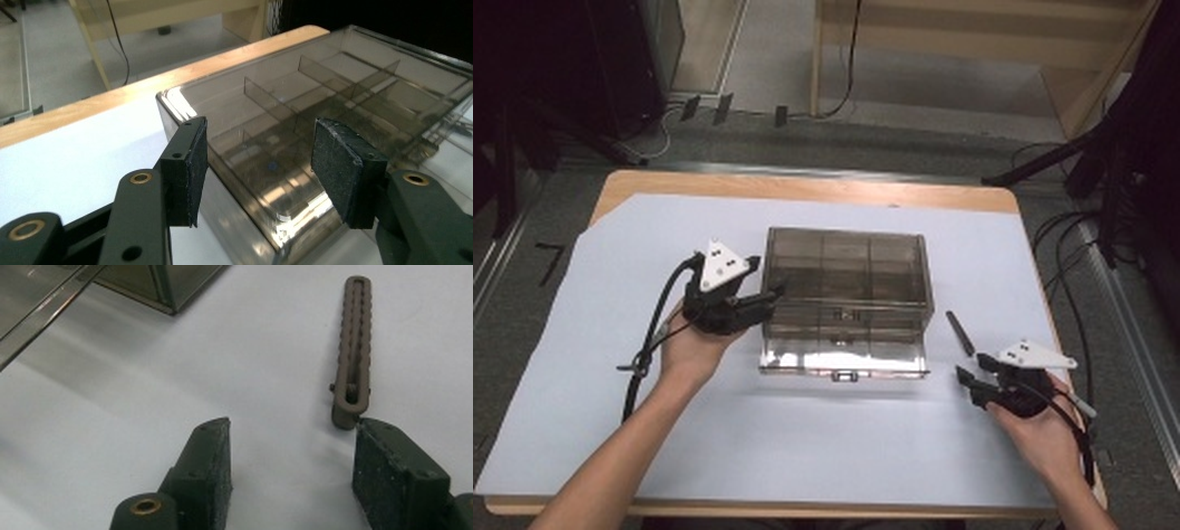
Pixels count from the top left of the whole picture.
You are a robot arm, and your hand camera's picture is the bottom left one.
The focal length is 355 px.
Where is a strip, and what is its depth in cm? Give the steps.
Location: (353, 350)
Opposite edges: (339, 352), (370, 353)
Apparent size = √((370 − 339)² + (353 − 352)²) = 31 px
Physical size ≈ 1.1 cm
Depth = focal length × physical size / apparent size = 355 × 1.1 / 31 = 12.6 cm
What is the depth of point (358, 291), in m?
0.15
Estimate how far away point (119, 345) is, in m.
0.14
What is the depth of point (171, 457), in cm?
11.3
